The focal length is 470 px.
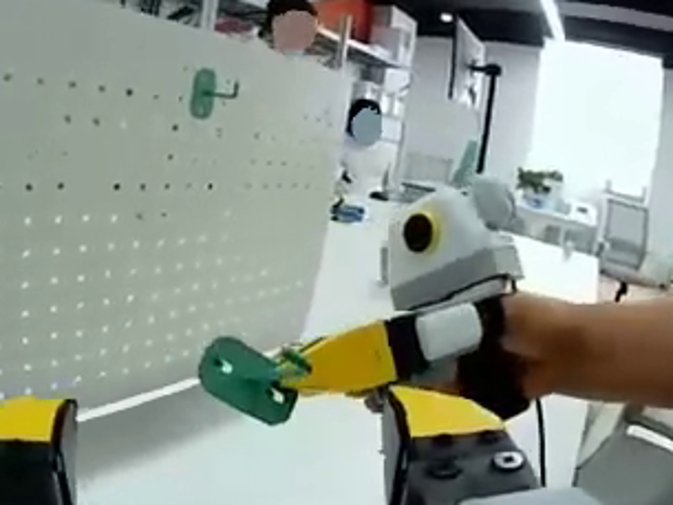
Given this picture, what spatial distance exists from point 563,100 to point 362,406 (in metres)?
5.649

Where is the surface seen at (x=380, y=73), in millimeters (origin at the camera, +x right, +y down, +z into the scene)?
(520, -1836, 4655)

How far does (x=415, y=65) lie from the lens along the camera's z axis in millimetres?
5499

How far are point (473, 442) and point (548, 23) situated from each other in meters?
6.067

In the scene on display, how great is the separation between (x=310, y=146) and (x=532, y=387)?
0.377 metres

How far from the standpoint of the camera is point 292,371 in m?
0.176

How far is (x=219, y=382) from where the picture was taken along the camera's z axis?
0.166m

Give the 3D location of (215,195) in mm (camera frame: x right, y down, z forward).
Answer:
(-116, -55, 436)

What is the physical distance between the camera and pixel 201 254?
1.465ft

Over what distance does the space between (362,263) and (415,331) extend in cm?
92.3

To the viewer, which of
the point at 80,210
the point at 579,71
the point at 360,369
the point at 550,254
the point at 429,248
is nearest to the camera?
the point at 360,369

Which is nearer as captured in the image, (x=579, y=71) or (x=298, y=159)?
(x=298, y=159)

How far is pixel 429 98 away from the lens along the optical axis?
213.53 inches

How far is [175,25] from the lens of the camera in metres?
0.334

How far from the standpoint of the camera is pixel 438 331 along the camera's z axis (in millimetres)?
206

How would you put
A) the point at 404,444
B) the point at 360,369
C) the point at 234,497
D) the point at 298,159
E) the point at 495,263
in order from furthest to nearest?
the point at 298,159
the point at 234,497
the point at 495,263
the point at 360,369
the point at 404,444

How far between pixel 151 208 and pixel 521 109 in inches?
227.12

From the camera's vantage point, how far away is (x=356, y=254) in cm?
119.4

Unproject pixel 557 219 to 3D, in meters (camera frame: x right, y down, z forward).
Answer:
(1.594, -0.174, 3.077)

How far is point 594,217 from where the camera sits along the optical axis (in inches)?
138.18

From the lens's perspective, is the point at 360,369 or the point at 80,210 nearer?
the point at 360,369

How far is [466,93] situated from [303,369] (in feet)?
7.317

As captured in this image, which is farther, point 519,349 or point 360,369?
point 519,349
